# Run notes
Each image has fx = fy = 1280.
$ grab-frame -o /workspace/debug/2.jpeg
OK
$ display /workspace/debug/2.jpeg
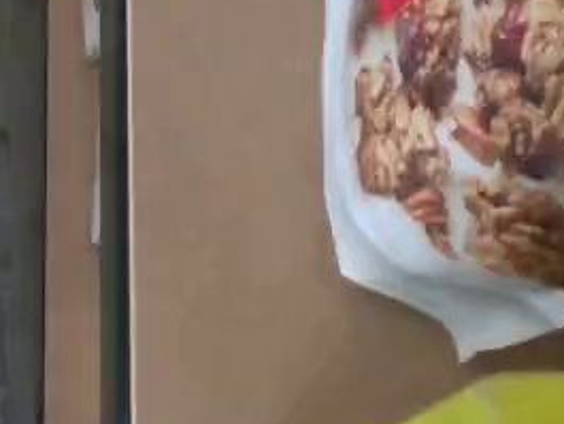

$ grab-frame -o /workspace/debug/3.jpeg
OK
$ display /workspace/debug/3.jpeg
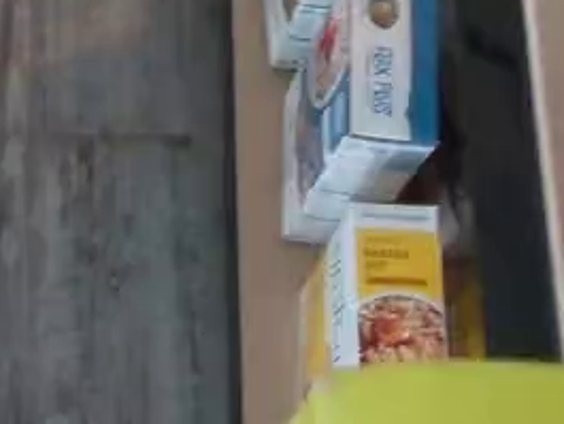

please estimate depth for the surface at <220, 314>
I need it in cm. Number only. 110.6
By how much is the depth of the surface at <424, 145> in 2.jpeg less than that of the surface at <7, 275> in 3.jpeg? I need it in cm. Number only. 83.4
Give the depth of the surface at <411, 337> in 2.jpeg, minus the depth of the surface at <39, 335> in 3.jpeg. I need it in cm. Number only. -77.7
